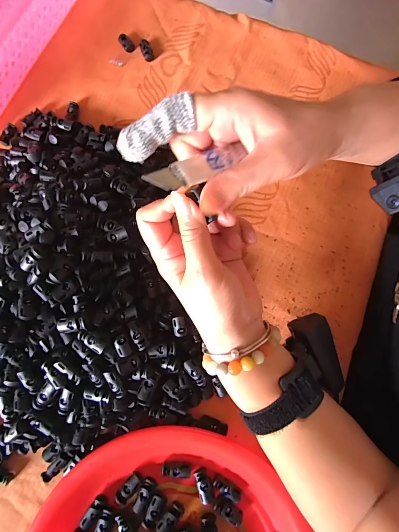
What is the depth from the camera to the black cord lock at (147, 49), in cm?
38.3
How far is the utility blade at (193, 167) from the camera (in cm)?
19.3
